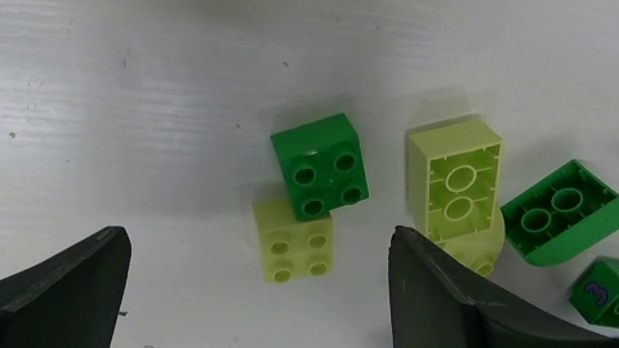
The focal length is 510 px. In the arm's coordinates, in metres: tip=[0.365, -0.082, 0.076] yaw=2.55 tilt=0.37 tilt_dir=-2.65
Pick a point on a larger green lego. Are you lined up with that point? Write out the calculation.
Larger green lego: at (451, 157)
Where the gripper would land: (218, 144)
Error right in the picture ≈ 0.090 m
Error up in the picture ≈ -0.002 m
Picture right, in the arm's axes = (cos(yaw), sin(yaw)) = (cos(2.55), sin(2.55)) = (-0.830, 0.558)
Picture up, in the arm's axes = (-sin(yaw), cos(yaw)) = (-0.558, -0.830)
Move = error right × picture right + error up × picture up = 0.090 × (-0.830, 0.558) + (-0.002) × (-0.558, -0.830) = (-0.074, 0.052) m
Goal = tip + move = (0.365, -0.082) + (-0.074, 0.052) = (0.291, -0.030) m
Distance to move = √((-0.074)² + 0.052²) = 0.090 m
Lined up (within 0.02 m)? 0.090 ≥ 0.02, so no
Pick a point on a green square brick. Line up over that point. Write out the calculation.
Green square brick: at (615, 293)
Where the gripper would land: (218, 144)
Error right in the picture ≈ 0.205 m
Error up in the picture ≈ -0.096 m
Picture right, in the arm's axes = (cos(yaw), sin(yaw)) = (cos(2.55), sin(2.55)) = (-0.830, 0.558)
Picture up, in the arm's axes = (-sin(yaw), cos(yaw)) = (-0.558, -0.830)
Move = error right × picture right + error up × picture up = 0.205 × (-0.830, 0.558) + (-0.096) × (-0.558, -0.830) = (-0.117, 0.194) m
Goal = tip + move = (0.365, -0.082) + (-0.117, 0.194) = (0.248, 0.112) m
Distance to move = √((-0.117)² + 0.194²) = 0.227 m
Already lined up (within 0.02 m)? 0.227 ≥ 0.02, so no
